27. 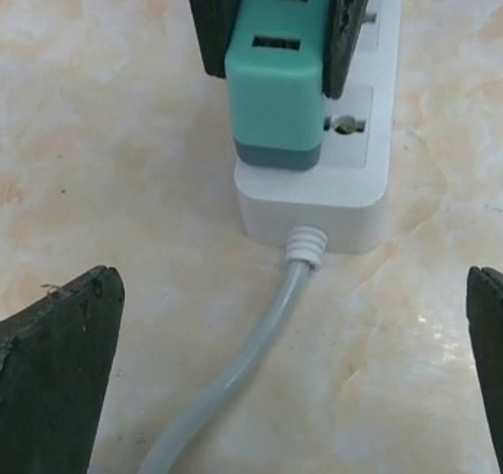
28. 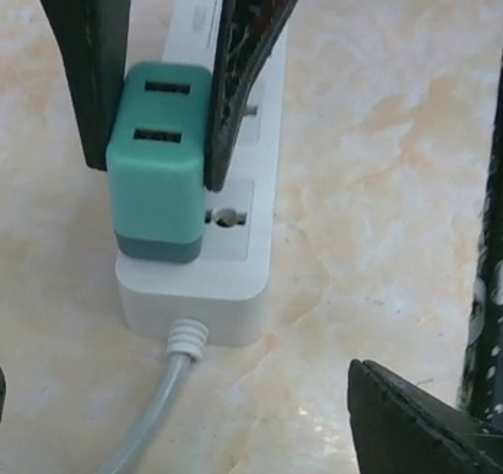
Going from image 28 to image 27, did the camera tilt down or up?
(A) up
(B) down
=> (B)
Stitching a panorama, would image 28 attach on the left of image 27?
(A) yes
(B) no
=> (B)
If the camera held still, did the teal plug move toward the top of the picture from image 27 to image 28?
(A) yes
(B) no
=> (B)
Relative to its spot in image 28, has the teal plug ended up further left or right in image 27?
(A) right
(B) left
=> (A)
